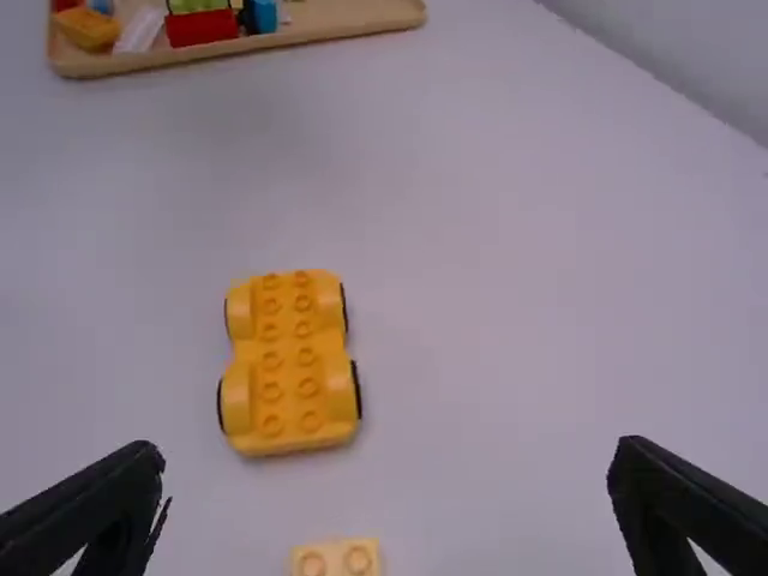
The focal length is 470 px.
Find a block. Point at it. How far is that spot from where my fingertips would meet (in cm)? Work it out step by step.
Where the fingertips would meet: at (388, 466), depth ≈ 9.5 cm
Block: at (337, 558), depth ≈ 17.0 cm
Ahead = object depth - fingertip depth = 17.0 - 9.5 = 7.5 cm
Right of the fingertips ≈ -1.8 cm
Down from the fingertips ≈ 6.1 cm
Straight-line distance = √(ahead² + right² + down²) = √(7.5² + (-1.8)² + 6.1²) = 9.8 cm
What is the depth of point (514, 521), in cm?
19.5
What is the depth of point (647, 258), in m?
0.295
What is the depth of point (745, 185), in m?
0.346
